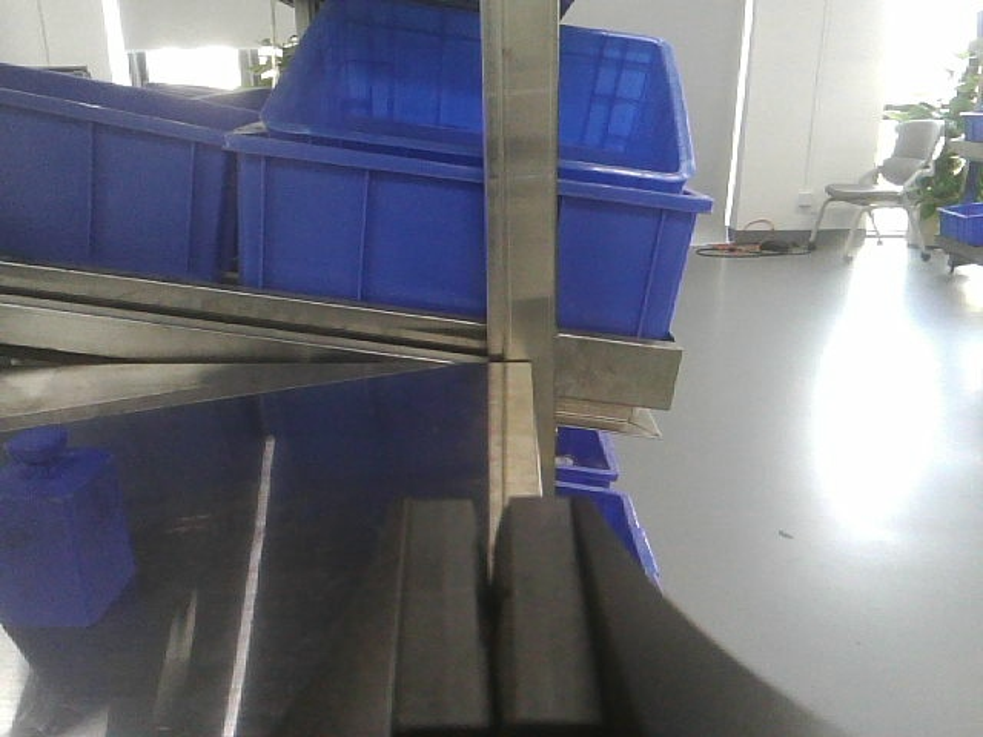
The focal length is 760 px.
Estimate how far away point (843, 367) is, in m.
2.642
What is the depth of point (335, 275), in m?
0.760
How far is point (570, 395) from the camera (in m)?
0.766
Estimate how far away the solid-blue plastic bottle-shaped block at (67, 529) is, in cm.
35.0
